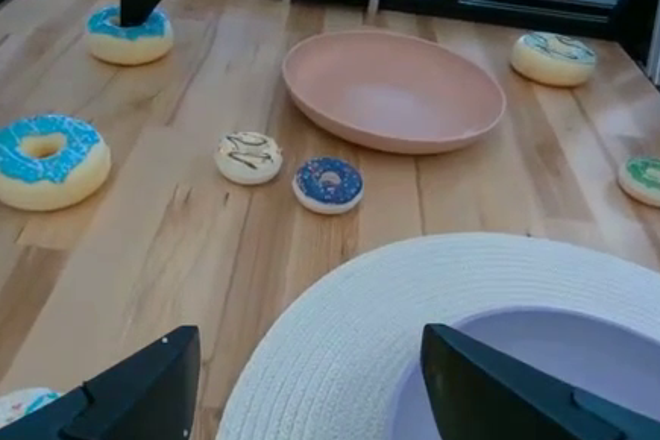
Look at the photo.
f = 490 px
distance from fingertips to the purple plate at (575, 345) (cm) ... 21.4
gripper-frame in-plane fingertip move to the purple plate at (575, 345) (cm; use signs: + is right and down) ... 15.1, 7.3
